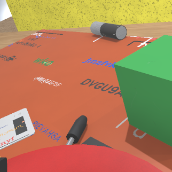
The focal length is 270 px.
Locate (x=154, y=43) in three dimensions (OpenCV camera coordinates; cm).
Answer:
(5.2, -3.3, 20.9)

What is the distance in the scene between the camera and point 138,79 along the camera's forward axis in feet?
0.591

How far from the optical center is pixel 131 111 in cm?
20.7

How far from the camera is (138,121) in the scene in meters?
0.206

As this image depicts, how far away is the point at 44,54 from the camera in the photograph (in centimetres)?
43.3

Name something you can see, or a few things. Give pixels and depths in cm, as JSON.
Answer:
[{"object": "battery", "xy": [109, 30], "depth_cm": 39.5}, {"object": "plug", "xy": [77, 130], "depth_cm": 21.6}]

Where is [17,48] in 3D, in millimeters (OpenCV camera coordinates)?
(-128, -69, 505)

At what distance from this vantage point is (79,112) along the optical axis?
0.255 meters

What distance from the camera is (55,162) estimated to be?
18.4cm

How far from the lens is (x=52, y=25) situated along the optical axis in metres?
0.917

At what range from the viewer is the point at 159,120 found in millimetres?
183
